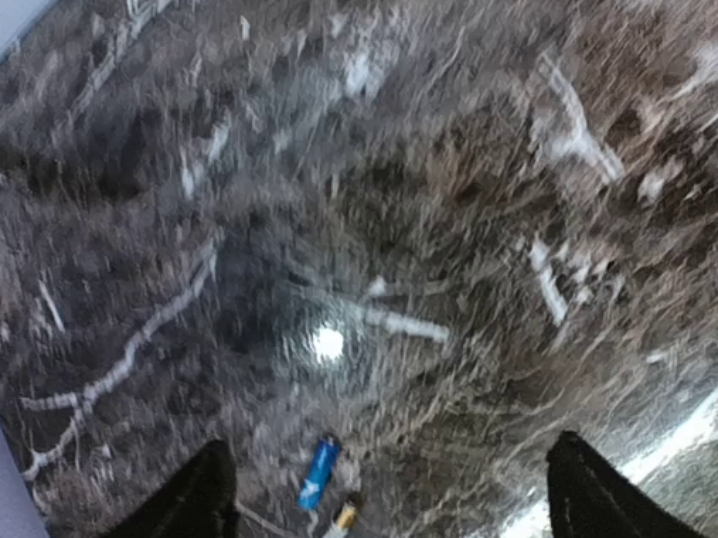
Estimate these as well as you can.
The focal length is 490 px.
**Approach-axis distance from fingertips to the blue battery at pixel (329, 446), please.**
approximately 0.095m

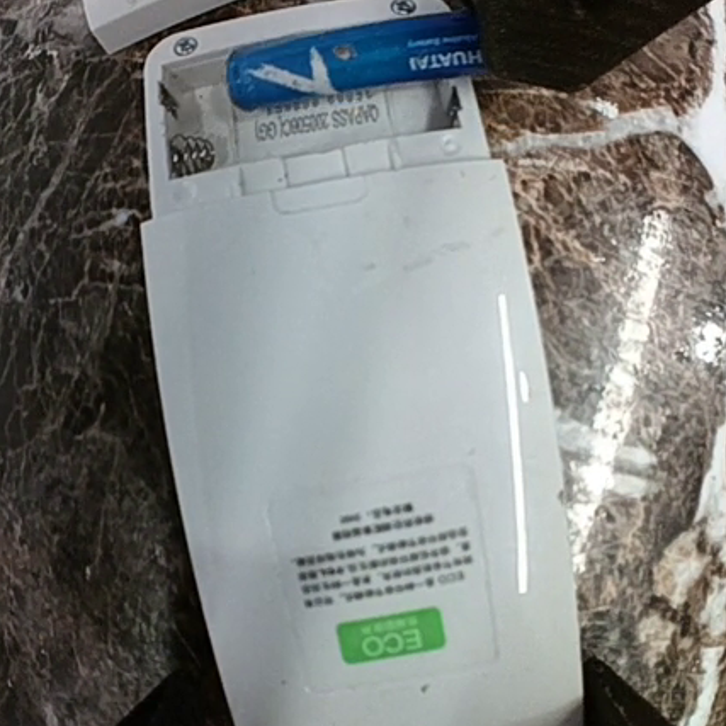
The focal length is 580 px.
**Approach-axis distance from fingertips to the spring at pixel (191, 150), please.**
approximately 0.030m

